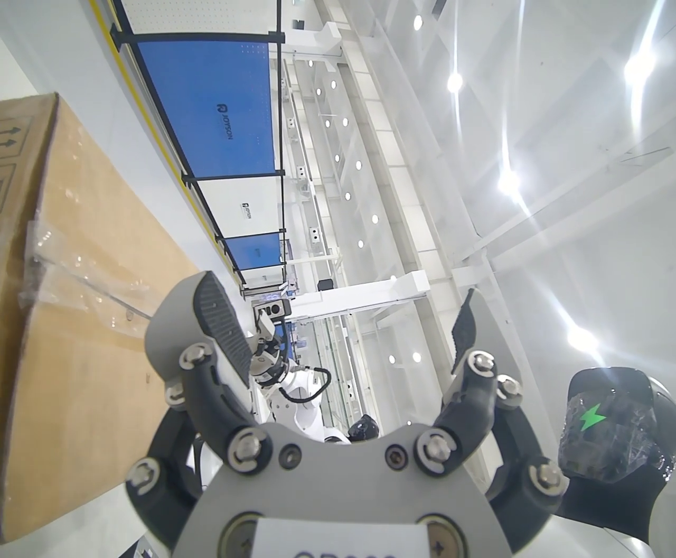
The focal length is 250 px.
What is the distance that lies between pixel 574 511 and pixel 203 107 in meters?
3.18

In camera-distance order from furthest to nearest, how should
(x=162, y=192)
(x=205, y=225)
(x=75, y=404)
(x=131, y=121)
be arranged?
1. (x=205, y=225)
2. (x=162, y=192)
3. (x=131, y=121)
4. (x=75, y=404)

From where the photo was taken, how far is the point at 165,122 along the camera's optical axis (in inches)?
89.10

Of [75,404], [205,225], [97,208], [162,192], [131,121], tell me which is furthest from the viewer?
[205,225]

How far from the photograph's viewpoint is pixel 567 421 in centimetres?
42.9

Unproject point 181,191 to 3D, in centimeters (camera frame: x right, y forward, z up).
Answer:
(-187.1, 282.4, 101.2)

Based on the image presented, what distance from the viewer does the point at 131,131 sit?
1.78m

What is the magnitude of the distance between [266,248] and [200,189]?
195.8 centimetres

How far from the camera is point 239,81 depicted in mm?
2096

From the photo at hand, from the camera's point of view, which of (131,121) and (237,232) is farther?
(237,232)

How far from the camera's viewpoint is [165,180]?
7.718 ft

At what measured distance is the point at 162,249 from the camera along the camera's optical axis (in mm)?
283

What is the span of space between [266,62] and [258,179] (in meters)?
1.42

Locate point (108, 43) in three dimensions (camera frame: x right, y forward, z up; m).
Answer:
(-1.592, 1.490, 1.585)

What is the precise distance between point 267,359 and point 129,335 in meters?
0.23

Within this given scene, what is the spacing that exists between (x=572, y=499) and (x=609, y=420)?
14.4cm

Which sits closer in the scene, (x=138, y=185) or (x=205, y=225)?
(x=138, y=185)

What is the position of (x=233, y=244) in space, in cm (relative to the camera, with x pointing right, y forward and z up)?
(-203.6, 459.4, 63.9)

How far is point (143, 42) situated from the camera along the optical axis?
5.392ft

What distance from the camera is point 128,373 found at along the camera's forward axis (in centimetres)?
18.4

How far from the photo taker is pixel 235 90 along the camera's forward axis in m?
2.16

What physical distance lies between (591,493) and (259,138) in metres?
3.27

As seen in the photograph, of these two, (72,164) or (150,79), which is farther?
(150,79)
